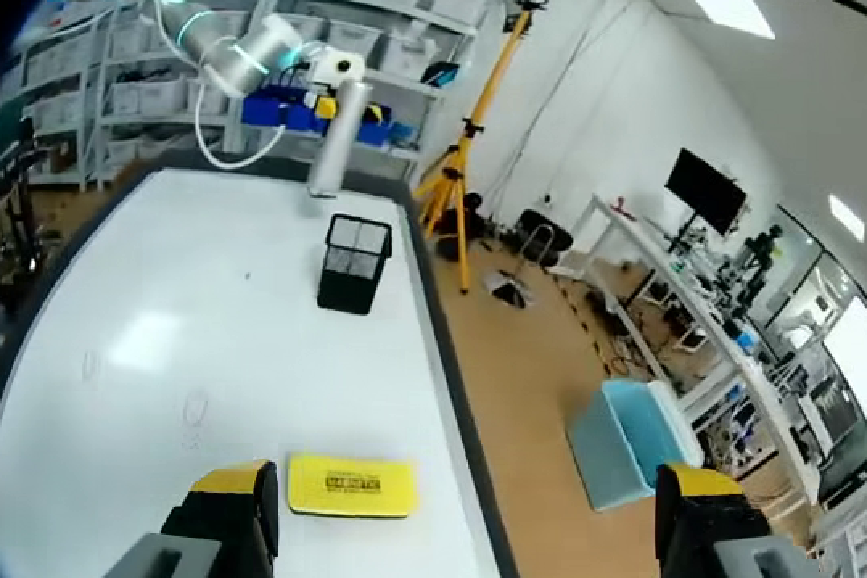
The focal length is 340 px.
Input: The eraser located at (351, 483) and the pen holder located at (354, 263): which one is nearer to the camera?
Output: the eraser
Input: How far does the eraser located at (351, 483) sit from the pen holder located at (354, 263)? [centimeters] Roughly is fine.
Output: approximately 24cm
